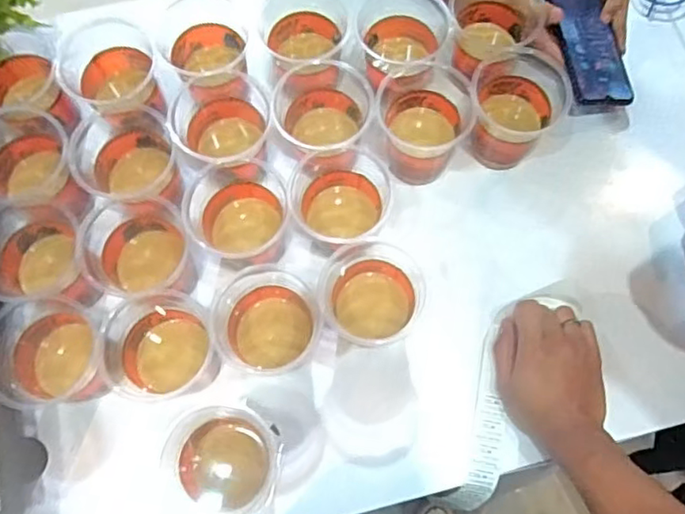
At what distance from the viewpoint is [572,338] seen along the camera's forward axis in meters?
0.54

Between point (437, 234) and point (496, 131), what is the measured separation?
117 millimetres

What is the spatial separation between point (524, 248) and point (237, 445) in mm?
340

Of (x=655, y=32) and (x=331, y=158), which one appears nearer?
(x=331, y=158)

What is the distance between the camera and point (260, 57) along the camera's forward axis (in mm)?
611

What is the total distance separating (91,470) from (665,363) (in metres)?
0.56

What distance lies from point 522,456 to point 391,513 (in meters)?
0.93

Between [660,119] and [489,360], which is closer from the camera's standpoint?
[489,360]

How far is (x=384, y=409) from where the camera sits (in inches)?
22.31

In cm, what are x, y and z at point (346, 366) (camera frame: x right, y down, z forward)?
(0.4, 10.6, 57.7)

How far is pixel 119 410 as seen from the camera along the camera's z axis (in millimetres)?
565

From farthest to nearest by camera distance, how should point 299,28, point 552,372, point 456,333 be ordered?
1. point 299,28
2. point 456,333
3. point 552,372

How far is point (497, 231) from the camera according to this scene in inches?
24.50

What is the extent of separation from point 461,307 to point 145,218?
30.9cm

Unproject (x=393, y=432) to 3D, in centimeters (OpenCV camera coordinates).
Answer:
(4.9, 16.6, 56.0)

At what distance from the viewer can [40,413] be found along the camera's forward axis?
0.57 metres

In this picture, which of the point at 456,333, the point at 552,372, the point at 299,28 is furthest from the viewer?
the point at 299,28

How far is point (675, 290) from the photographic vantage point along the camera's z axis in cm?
58.5

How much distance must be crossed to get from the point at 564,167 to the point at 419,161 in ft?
0.55

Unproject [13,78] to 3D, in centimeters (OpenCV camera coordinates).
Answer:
(-32.5, -17.5, 62.8)

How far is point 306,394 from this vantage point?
1.873 ft

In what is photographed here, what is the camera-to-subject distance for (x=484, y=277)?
603mm

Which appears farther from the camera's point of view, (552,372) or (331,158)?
(331,158)
